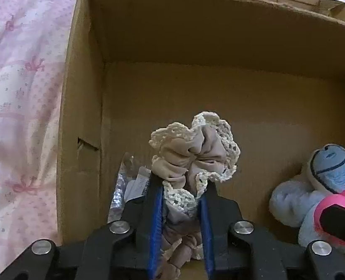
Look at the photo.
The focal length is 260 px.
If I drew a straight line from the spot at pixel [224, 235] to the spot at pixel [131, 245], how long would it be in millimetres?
~30 millimeters
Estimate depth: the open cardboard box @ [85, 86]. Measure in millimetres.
~151 millimeters
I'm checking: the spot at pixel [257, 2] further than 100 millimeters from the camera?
Yes
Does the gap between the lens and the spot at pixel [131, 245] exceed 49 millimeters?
Yes
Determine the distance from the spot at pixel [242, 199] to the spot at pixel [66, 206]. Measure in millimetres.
~157 millimeters
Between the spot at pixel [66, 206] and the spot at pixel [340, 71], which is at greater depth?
The spot at pixel [340, 71]
